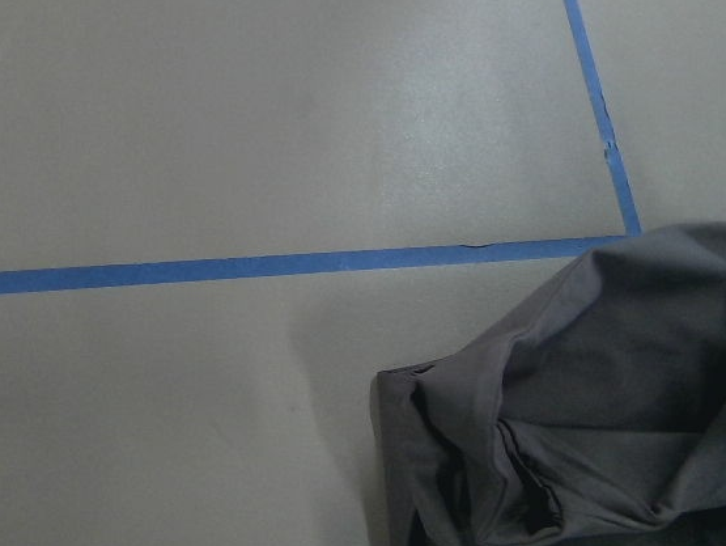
how far between the spot at [153, 218] and the spot at [517, 297]
A: 8.7 centimeters B: 18.4 centimeters
Answer: B
how far between the spot at [309, 64] and the spot at [686, 178]
A: 23.0 centimeters B: 33.2 centimeters
Answer: A
how far between the spot at [385, 17] and the spot at [152, 379]
A: 46.4 centimeters B: 11.6 centimeters C: 23.2 centimeters
Answer: C
Which of the spot at [686, 178] or the spot at [153, 218] is the shorter distance from the camera?
A: the spot at [153, 218] B: the spot at [686, 178]
Answer: A
